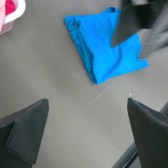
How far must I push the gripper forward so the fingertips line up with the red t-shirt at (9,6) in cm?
22.1 cm
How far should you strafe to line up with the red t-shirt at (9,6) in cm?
16.3 cm left
